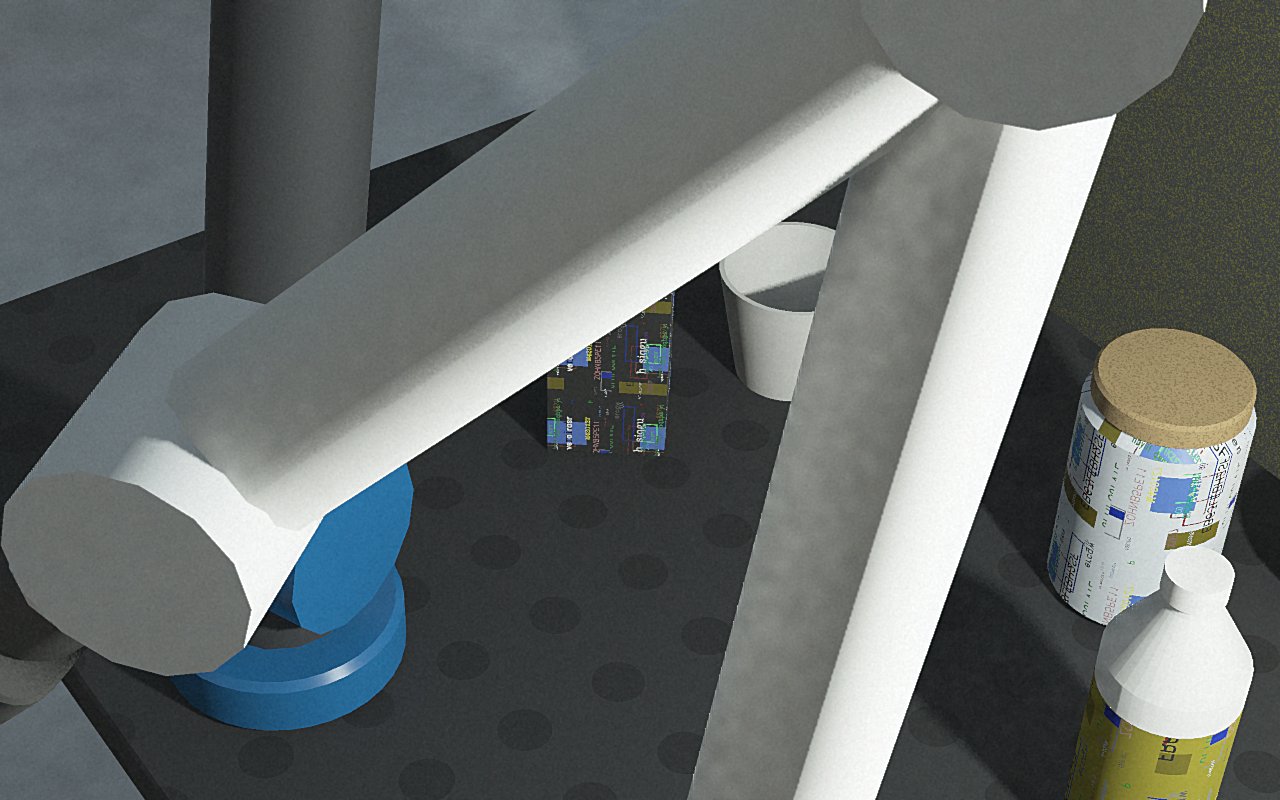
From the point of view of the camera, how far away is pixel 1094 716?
103.3cm

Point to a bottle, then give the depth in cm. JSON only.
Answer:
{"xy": [1165, 690], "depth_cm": 99.2}

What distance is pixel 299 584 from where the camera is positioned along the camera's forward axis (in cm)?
105.8

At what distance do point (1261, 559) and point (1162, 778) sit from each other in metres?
0.261

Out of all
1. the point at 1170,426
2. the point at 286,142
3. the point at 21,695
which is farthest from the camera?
the point at 1170,426

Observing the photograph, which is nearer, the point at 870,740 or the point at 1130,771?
the point at 870,740

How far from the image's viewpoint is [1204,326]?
5.017ft

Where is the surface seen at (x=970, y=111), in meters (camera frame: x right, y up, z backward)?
(0.071, 0.062, -0.488)

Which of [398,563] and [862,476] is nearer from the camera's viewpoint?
[862,476]

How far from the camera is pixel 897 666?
0.632 metres

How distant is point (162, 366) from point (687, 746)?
1.880 feet

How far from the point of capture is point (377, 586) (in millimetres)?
1126

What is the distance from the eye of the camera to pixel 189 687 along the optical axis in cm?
112.8

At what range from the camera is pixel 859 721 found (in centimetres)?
64.2

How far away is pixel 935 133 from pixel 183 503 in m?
0.213

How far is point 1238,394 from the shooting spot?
112.5 cm

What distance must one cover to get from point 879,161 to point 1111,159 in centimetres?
105.6

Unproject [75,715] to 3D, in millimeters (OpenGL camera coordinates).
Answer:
(-481, -269, -1926)
